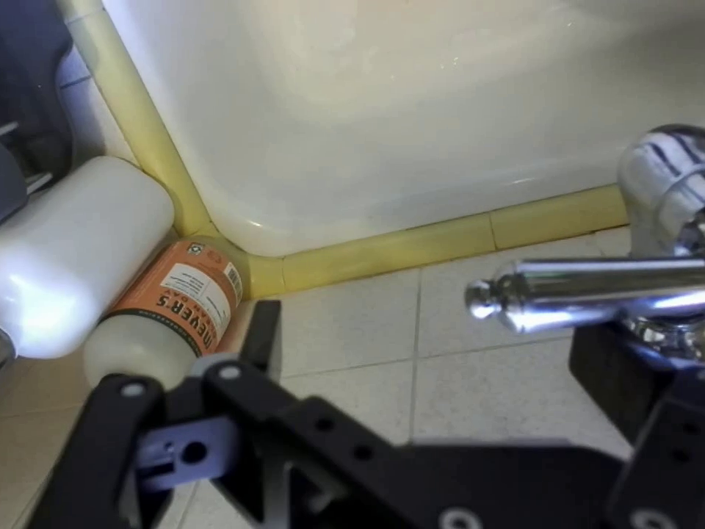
> At what distance from the camera does pixel [25, 54] appear (cm)?
Pixel [25, 54] sits about 30.1 centimetres away.
> Can you tell if pixel [425, 162] is more than 30 centimetres away from the camera?
yes
> What's the distance from my viewpoint to pixel [321, 218] (cm)?
Maybe 39.6 centimetres.
> Given the white soap bottle at [68, 249] and pixel [694, 226], return the one closer to the camera.
Should be pixel [694, 226].
> Compare the depth of pixel [107, 438] and pixel [126, 333]; which is closer to the camera?
The closer one is pixel [107, 438].
